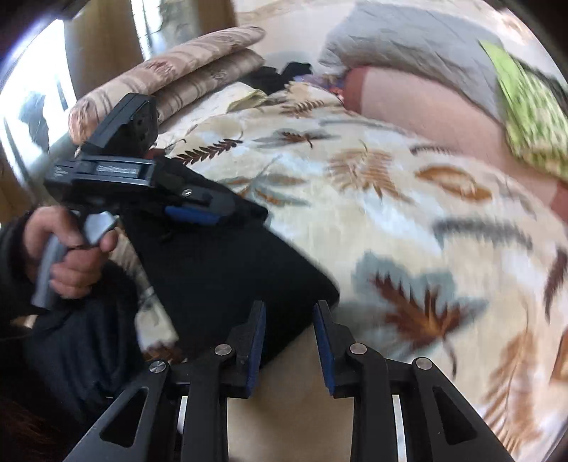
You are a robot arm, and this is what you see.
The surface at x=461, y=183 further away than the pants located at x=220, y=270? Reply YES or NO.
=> YES
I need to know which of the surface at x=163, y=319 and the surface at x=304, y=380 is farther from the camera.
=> surface at x=163, y=319
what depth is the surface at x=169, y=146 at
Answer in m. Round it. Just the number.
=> 0.47
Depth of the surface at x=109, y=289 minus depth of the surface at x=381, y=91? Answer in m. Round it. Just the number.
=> -0.25
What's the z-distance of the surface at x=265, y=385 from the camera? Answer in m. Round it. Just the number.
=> 0.14
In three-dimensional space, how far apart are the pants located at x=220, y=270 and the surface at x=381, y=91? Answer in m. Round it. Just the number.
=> 0.63
